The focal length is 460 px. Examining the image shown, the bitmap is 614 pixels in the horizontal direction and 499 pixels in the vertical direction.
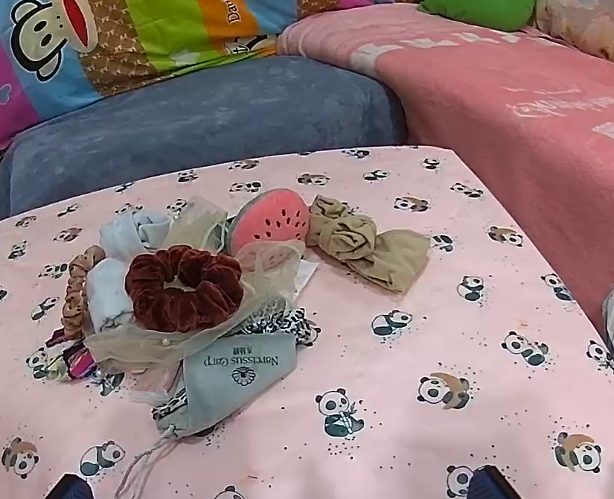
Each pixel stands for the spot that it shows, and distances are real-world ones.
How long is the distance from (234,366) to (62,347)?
0.170m

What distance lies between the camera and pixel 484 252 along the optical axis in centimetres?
39.7

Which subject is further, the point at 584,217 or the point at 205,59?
the point at 205,59

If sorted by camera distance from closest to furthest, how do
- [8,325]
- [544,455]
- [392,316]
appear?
[544,455]
[392,316]
[8,325]

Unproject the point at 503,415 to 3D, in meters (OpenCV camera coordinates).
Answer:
(0.129, 0.101, 0.263)

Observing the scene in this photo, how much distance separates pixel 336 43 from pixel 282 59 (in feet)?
0.499

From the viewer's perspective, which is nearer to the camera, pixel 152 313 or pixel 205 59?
pixel 152 313

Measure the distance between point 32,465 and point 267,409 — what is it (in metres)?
0.175

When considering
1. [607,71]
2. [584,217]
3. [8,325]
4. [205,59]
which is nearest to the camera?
[8,325]

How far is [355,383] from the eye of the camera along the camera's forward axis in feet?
0.963

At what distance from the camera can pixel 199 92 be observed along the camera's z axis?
906 mm

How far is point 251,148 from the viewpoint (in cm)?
75.3

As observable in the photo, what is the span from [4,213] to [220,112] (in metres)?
0.513

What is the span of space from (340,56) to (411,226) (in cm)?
64.0

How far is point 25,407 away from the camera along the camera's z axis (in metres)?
0.292

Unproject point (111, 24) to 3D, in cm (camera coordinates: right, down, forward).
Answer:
(-40.3, -50.8, 84.7)

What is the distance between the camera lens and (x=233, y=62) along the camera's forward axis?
1.075 metres

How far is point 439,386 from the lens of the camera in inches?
11.24

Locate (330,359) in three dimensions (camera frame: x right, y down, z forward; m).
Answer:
(0.017, 0.075, 0.311)

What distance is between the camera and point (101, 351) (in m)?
0.288

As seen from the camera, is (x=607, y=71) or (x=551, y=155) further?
(x=607, y=71)

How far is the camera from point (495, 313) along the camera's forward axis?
0.336 metres

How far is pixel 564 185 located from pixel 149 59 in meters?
0.871
